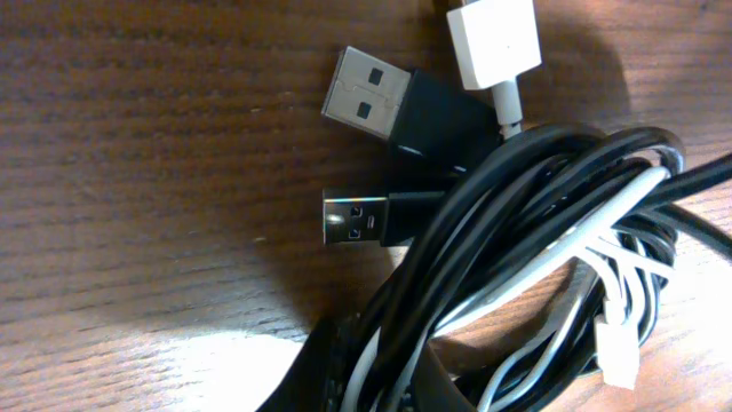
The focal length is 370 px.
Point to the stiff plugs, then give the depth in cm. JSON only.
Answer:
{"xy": [372, 97], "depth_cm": 7.0}

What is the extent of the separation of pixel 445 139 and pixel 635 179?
0.119ft

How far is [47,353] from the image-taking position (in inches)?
2.85

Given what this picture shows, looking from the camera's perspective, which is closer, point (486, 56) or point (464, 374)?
point (486, 56)

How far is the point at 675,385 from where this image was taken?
22.7 cm

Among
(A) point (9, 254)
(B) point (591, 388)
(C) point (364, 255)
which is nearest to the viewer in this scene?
(A) point (9, 254)

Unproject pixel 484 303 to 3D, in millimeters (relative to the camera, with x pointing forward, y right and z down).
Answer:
(73, 23, 19)

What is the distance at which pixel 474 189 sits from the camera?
6.9 centimetres

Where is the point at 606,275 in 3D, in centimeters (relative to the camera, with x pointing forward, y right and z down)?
(9.8, 6.3, 1.8)

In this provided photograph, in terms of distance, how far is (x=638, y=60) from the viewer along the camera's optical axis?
89mm

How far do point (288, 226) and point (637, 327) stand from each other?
104 millimetres

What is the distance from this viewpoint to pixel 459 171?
3.14 inches

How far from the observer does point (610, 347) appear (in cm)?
10.9

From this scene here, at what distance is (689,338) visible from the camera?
0.640 feet

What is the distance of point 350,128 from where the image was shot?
0.236 ft

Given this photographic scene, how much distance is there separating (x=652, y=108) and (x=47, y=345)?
15.1 cm

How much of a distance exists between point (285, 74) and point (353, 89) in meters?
0.013

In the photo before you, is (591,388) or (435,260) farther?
(591,388)
